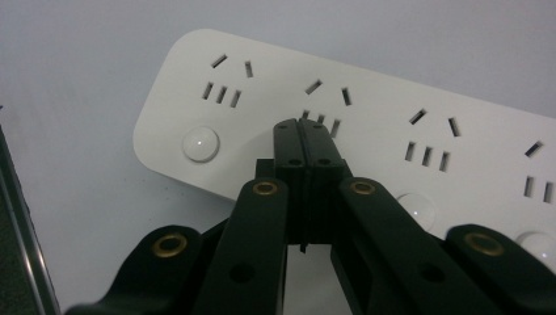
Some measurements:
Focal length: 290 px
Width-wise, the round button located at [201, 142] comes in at 0.014 metres.
